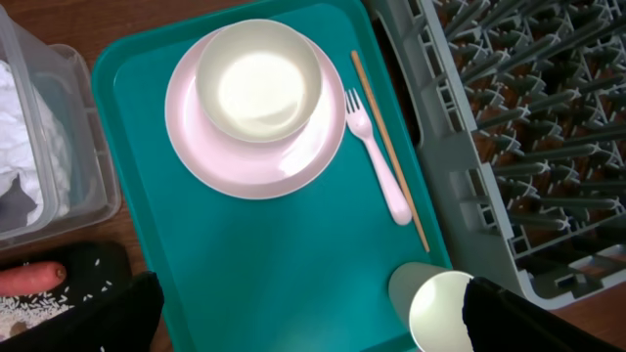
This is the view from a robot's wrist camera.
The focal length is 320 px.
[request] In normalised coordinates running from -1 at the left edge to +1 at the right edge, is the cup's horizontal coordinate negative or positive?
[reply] Positive
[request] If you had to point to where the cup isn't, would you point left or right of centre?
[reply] Left
